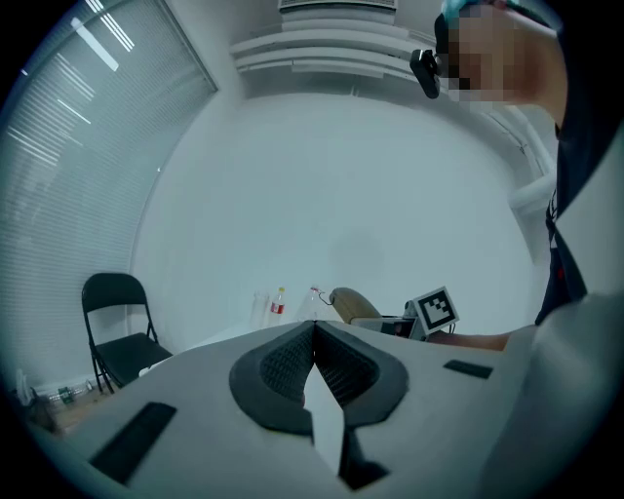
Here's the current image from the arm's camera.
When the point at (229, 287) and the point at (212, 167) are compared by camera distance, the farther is the point at (212, 167).
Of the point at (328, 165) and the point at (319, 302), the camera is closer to the point at (319, 302).
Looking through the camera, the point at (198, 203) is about 866 mm away.
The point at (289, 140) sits 893 mm from the camera.
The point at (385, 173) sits 786 mm from the camera.
